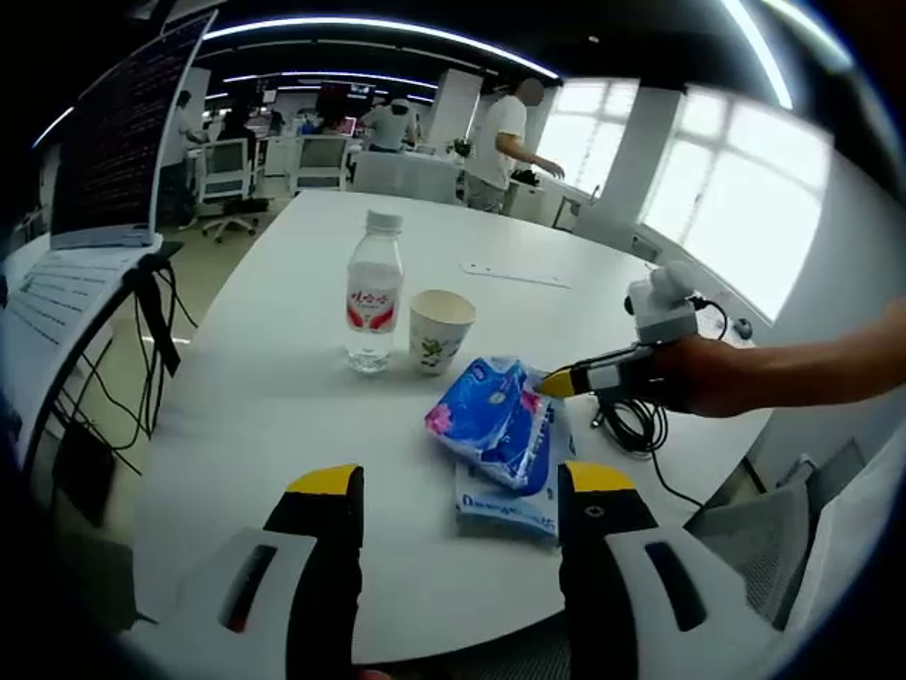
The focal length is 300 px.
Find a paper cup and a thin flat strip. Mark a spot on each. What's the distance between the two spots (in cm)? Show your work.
Paper cup: pixel (439, 329), depth ≈ 30.1 cm
Thin flat strip: pixel (517, 274), depth ≈ 67.0 cm
Offset across the image ≈ 20.4 cm
Depth offset = 67.0 - 30.1 = 36.9 cm
Total distance = √(offset across the image² + depth offset²) = √(20.4² + 36.9²) = 42.2 cm
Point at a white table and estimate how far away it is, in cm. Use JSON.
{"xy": [255, 411], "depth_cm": 23.5}
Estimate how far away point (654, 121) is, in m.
1.993
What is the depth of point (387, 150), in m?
2.282
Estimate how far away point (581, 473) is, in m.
0.095
